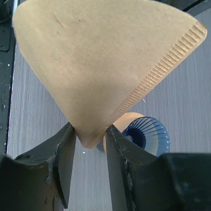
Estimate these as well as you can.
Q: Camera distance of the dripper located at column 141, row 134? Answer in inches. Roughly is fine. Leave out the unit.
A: 14
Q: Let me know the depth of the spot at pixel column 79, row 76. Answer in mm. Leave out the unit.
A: 110
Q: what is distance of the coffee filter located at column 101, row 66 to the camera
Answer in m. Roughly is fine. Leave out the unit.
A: 0.10
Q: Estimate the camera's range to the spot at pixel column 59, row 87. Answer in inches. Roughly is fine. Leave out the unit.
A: 5
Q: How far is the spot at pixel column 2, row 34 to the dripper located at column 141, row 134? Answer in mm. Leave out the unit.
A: 414
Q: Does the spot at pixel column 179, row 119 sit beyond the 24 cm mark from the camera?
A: Yes
